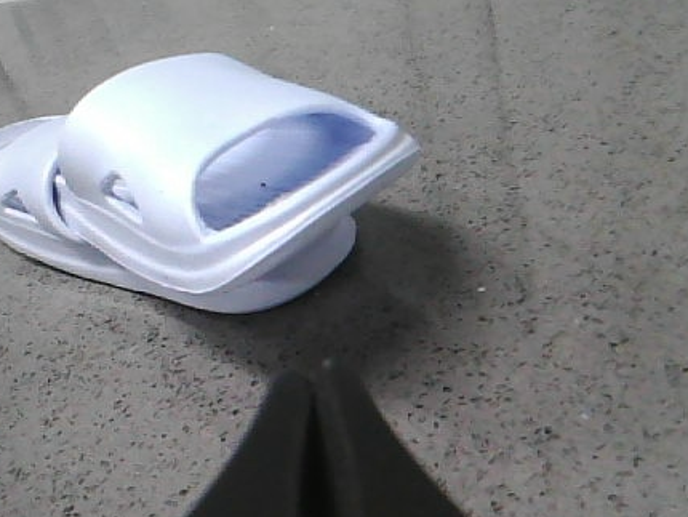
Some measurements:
how far is it point column 327, row 116 to point column 336, row 375
Report lengths in meters. 0.173 m
What's the 3D distance point column 520, row 133 to point column 77, row 164 (meters)? 0.207 m
Need depth of point column 327, row 116 from the camera. Report lengths in meters. 0.272 m
Looking at this photo, what's the depth of point column 336, row 375 (meters)? 0.112 m
how far is it point column 564, row 341 to point column 671, row 127
Report lengths in meters. 0.139 m
From the camera's point of view, which is nearer: point column 520, row 133 or point column 645, row 263? point column 645, row 263
